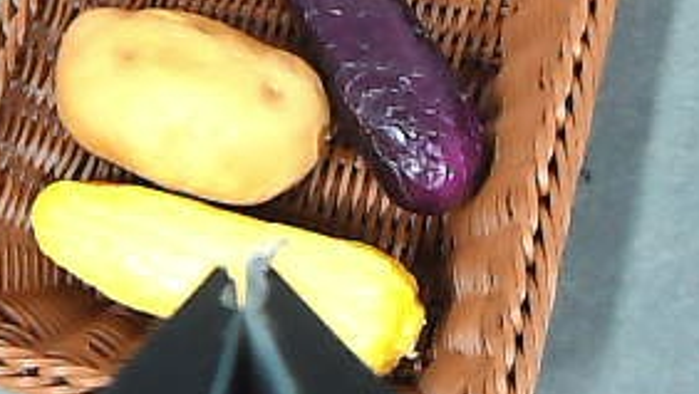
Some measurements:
From the camera's view, which way should the orange-brown potato not be slid if it is meant to get closer to the dark purple eggplant sideways: left or right?
left

If this photo were placed immediately to the left of another photo, would the yellow corn cob be closer to the join than to this photo's outer edge?
no

When the dark purple eggplant is spotted after the orange-brown potato during a straight side-to-side glance across the photo, toward which side, right or left, is the glance moving?
right

If the image centre were the origin and the x-axis pointed left, would the yellow corn cob's x value be negative or positive?
positive

Would the horizontal pixel coordinate of the centre be smaller than that of the woven brown basket at (x=536, y=78)?
yes

